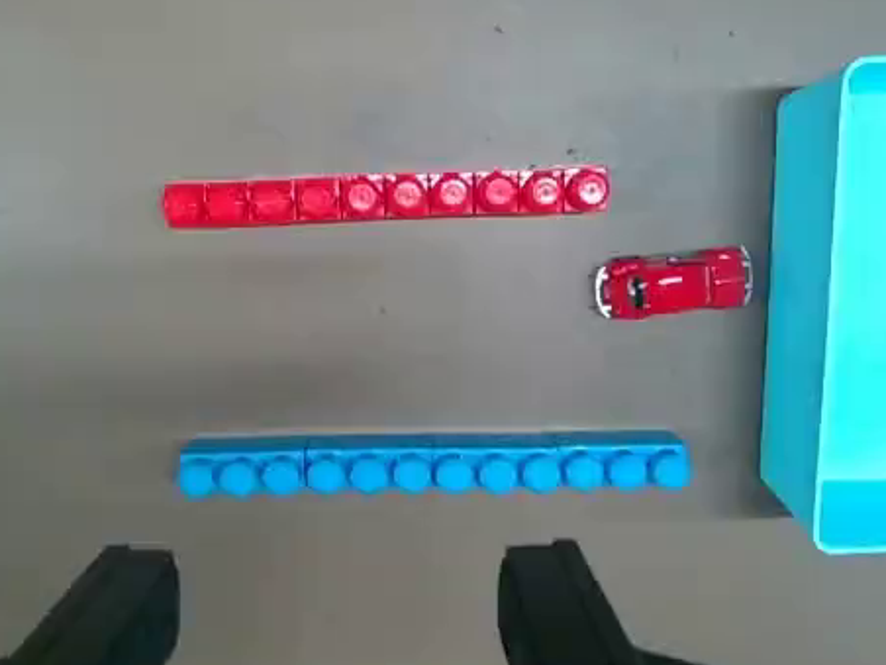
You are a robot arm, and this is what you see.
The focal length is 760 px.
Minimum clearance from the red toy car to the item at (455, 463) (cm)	9 cm
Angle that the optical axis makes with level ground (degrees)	79 degrees
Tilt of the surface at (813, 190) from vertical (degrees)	6 degrees
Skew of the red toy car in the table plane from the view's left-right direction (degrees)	6 degrees
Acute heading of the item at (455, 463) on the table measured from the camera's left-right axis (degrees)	1 degree
